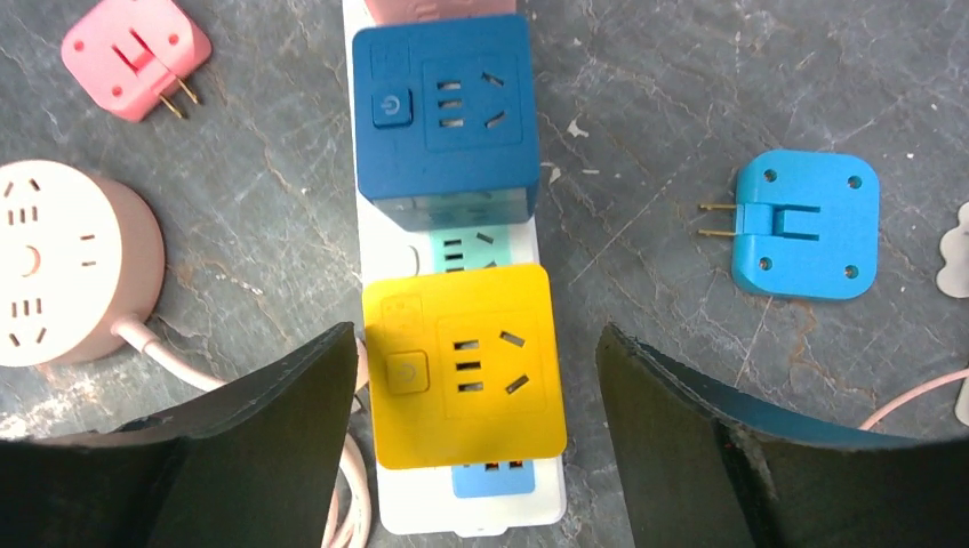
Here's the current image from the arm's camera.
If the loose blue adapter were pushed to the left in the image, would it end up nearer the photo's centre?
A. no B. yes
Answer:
B.
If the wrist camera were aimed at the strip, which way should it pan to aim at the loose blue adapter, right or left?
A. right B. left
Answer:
A.
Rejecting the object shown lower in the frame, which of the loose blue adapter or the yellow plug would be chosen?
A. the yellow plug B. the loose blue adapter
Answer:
B.
